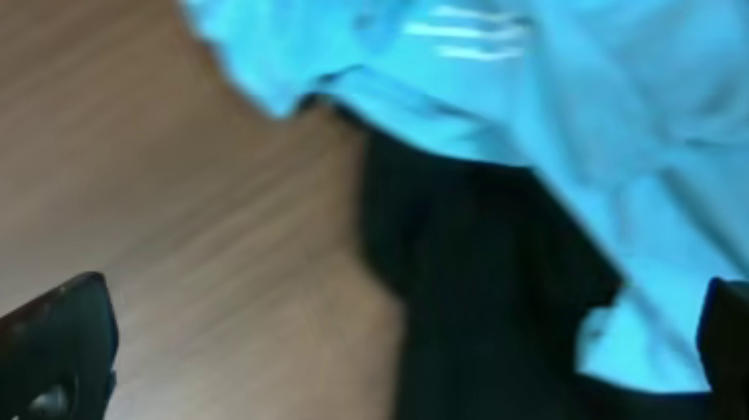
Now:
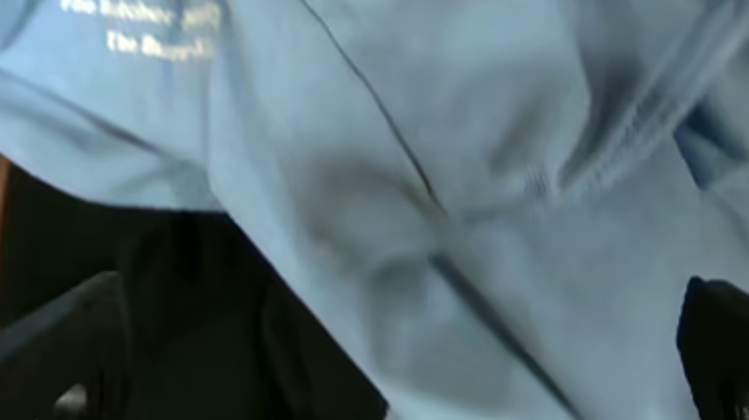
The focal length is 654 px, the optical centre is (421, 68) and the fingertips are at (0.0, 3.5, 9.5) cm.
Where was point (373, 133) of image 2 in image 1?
[621, 97]
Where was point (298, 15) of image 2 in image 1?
[578, 29]
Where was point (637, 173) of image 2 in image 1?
out of view
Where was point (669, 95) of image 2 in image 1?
out of view
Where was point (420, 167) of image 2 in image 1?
[652, 116]
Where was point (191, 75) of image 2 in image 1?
[501, 69]
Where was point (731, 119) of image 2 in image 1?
out of view
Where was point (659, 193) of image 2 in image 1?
out of view
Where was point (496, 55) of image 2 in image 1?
[701, 53]
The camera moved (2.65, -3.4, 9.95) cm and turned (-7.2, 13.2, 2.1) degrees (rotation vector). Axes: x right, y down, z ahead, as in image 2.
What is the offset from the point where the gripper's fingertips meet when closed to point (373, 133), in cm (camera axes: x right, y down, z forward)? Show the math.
Same point in image 1: (621, 97)
Lens distortion: small
With the camera's turn undone = (621, 97) rotated by (7.2, -13.2, -2.1) degrees = (464, 10)
Parallax in y = 10 − 133 = -123 px
Pixels from centre = 10 − 68 = -58 px
Depth = (focal length × move down − pixels from centre × move ahead) ÷ parallax = (654 × (-3.4) − (-58) × 9.95) ÷ (-123) = (-2223.6 − (-577.1)) ÷ (-123) = -1646.5 ÷ (-123) = 13.4 cm
Right of the camera = (x − centre x) × depth ÷ focal length = (373 − 421) × 13.4 ÷ 654 = -1.0 cm
Down from the camera = (y − centre y) × depth ÷ focal length = (133 − 68) × 13.4 ÷ 654 = 1.3 cm
From the fingertips = (right, down, depth) − fingertips = (-1.0, 1.3, 13.4) − (0.0, 3.5, 9.5) = (-1.0, -2.2, 3.9) cm
Between the fingers? no
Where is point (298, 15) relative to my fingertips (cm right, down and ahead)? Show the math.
Same point in image 1: (578, 29)
Lens distortion: small
With the camera's turn undone = (578, 29) rotated by (7.2, -13.2, -2.1) degrees = (422, -56)
Parallax in x = 422 − 298 = 124 px
Pixels from centre = 422 − 421 = 1 px
Depth = (focal length × move right − pixels from centre × move ahead) ÷ parallax = (654 × 2.65 − 1 × 9.95) ÷ 124 = (1733.1 − 9.95) ÷ 124 = 1723.15 ÷ 124 = 13.9 cm
Right of the camera = (x − centre x) × depth ÷ focal length = (298 − 421) × 13.9 ÷ 654 = -2.6 cm
Down from the camera = (y − centre y) × depth ÷ focal length = (15 − 68) × 13.9 ÷ 654 = -1.1 cm
From the fingertips = (right, down, depth) − fingertips = (-2.6, -1.1, 13.9) − (0.0, 3.5, 9.5) = (-2.6, -4.6, 4.4) cm
Between the fingers? no
